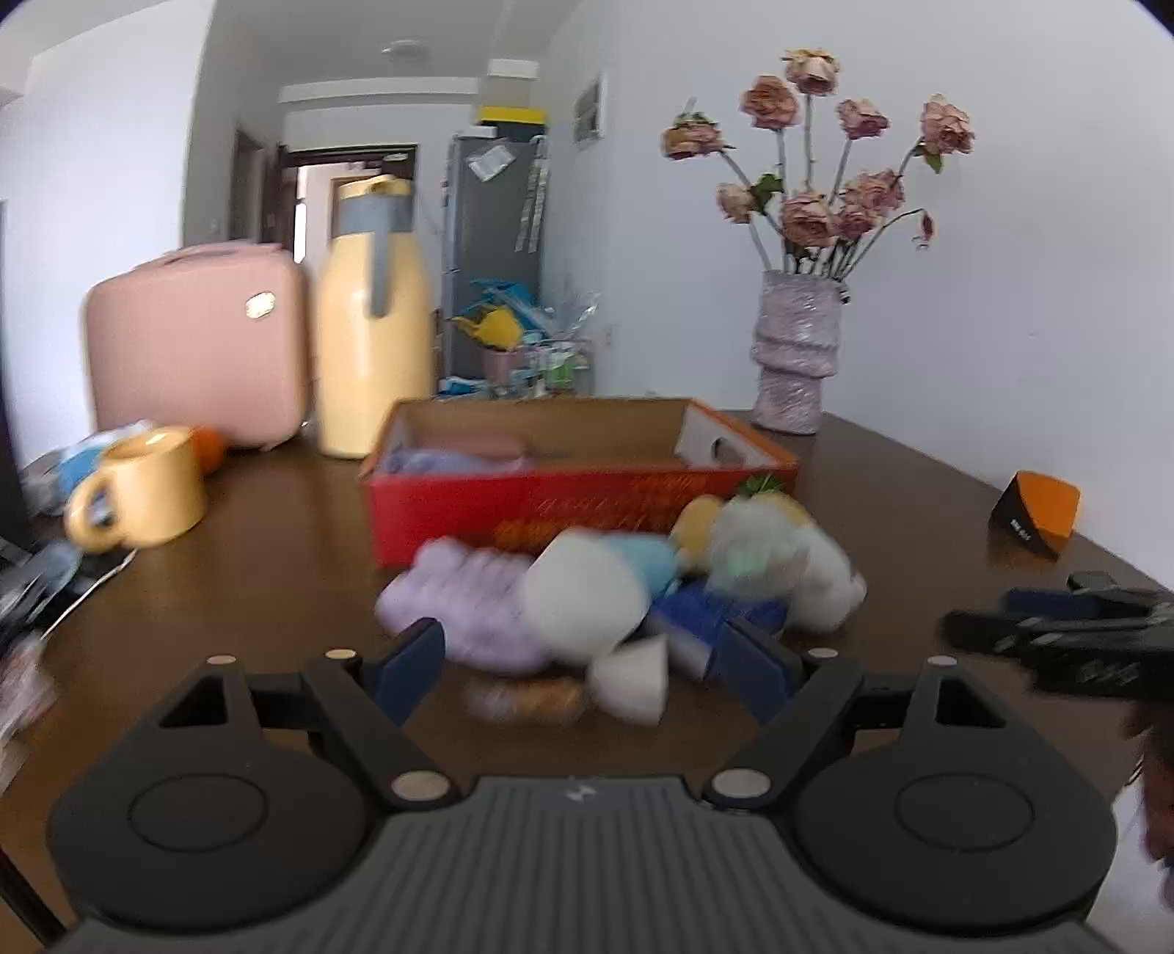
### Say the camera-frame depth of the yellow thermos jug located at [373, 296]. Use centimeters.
~50.2 cm

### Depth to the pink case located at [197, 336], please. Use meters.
~0.499 m

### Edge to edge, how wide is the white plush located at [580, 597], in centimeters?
~5.8 cm

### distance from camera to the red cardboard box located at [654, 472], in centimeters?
~39.2 cm

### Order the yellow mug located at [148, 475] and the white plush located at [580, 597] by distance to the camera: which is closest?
the white plush

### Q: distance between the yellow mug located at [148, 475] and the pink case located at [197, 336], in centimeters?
~23.9 cm

